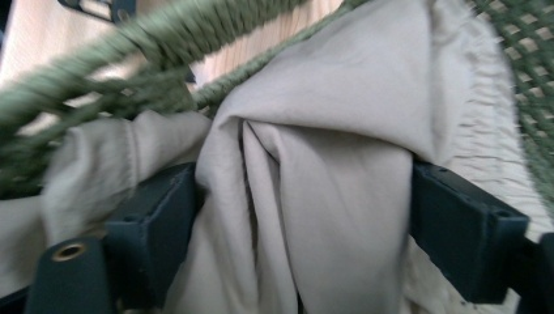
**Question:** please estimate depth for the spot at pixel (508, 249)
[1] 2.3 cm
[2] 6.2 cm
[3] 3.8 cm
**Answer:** [2] 6.2 cm

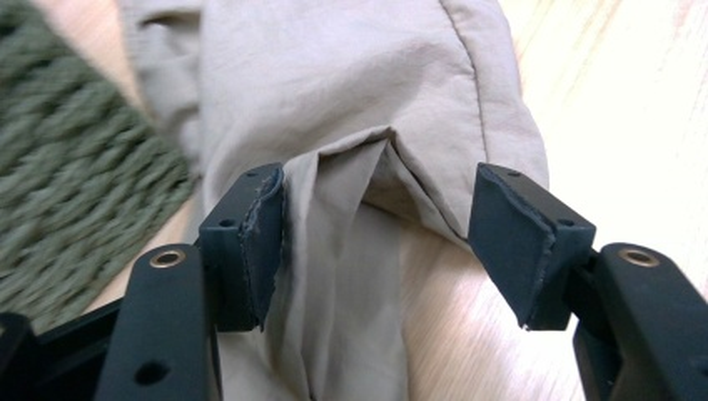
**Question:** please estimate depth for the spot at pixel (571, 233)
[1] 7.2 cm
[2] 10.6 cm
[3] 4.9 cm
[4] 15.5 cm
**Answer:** [1] 7.2 cm

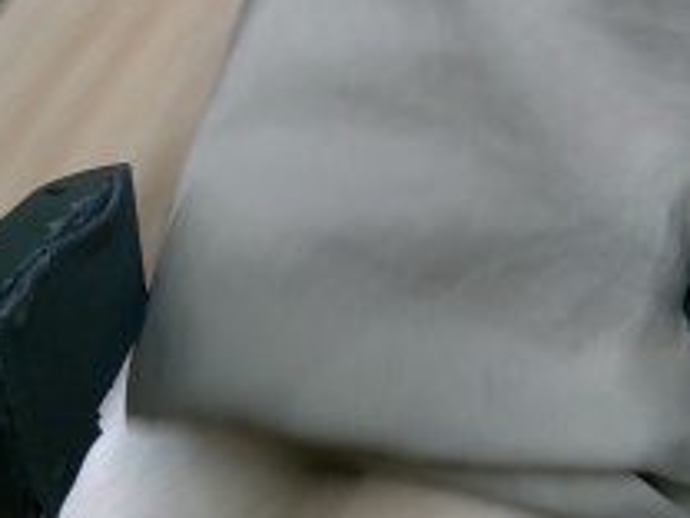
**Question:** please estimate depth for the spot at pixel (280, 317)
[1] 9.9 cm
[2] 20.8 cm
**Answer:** [1] 9.9 cm

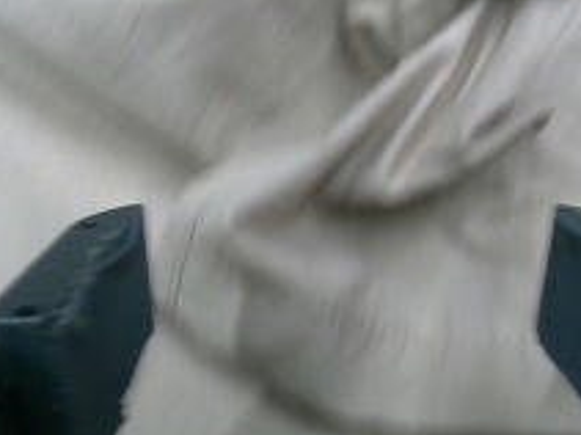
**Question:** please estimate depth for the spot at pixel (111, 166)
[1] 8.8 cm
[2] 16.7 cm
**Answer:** [2] 16.7 cm

